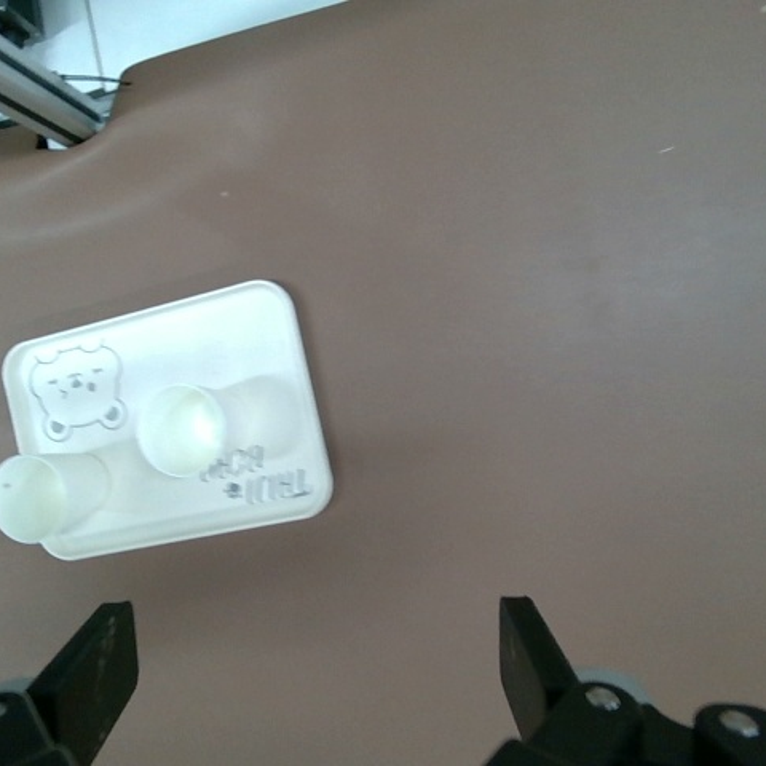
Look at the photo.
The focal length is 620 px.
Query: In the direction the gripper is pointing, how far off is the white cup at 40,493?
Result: Something like 0.338m.
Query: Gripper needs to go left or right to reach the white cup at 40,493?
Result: Should be left.
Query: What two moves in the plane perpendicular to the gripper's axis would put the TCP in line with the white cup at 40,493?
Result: Go 0.247m to the left and 0.069m down.
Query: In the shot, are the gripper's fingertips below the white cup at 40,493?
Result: Yes.
